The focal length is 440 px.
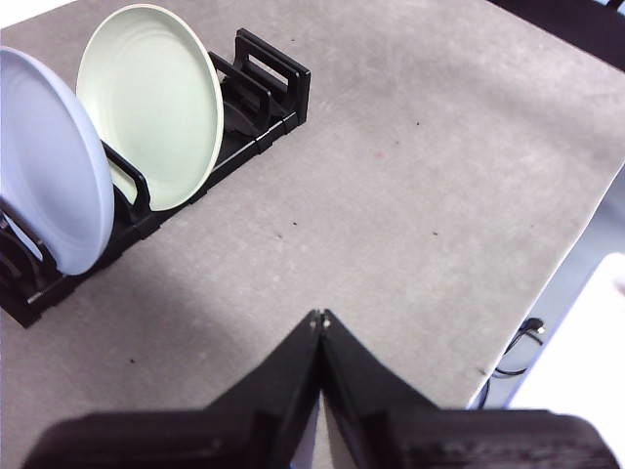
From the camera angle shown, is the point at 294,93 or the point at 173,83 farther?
the point at 294,93

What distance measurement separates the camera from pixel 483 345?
1.479 feet

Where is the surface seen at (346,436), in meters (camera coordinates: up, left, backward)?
(-0.039, -0.005, -0.087)

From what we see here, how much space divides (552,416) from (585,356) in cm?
46.9

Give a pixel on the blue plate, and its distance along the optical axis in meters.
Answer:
(49, 166), 0.414 meters

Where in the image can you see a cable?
(531, 326)

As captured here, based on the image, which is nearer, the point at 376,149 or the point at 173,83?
the point at 173,83

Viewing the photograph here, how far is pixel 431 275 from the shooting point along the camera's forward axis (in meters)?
0.490

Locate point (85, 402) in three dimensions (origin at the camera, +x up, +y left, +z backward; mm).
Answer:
(-144, 202, -384)

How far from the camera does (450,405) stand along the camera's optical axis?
0.415 meters

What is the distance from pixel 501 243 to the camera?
20.64 inches

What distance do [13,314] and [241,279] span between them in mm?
204

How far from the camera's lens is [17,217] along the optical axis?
0.393 metres

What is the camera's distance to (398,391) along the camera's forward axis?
0.084 metres

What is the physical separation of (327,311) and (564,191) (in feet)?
1.198

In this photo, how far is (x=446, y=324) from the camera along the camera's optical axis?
1.507 feet

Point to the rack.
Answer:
(265, 88)

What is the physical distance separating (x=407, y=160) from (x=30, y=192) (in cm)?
43.0

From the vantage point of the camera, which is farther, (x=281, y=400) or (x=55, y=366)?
(x=55, y=366)

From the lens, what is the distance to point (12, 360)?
397 millimetres
